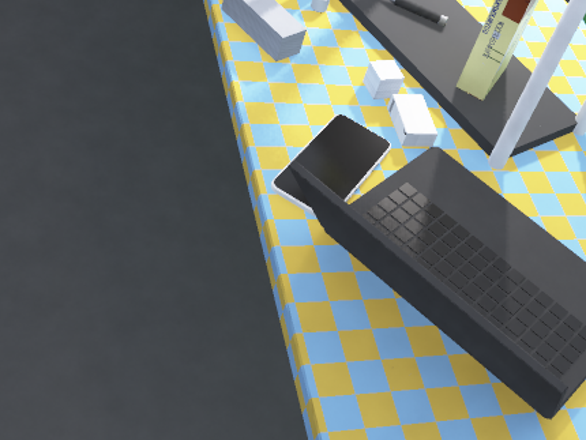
From the viewpoint of this photo, the block @ (263,19) is 1.25 m away.
In this image, the depth of the spot at (568,342) is roughly 1.05 m.
From the camera's viewpoint, the closer of the spot at (563,119) and the spot at (481,286) is the spot at (481,286).
From the lens, the spot at (417,187) is about 1.15 m away.
The distance from the block @ (263,19) to the spot at (498,139) is 0.31 m.
